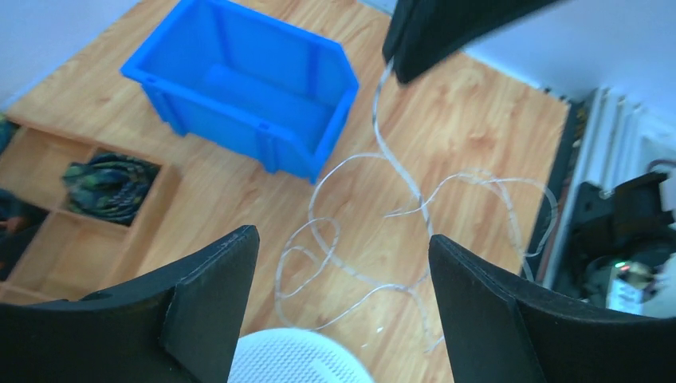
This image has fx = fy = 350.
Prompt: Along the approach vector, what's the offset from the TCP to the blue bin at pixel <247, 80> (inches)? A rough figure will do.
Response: 15

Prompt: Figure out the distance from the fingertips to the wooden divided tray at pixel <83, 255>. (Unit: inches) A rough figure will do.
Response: 15

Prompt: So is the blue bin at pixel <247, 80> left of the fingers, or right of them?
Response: left

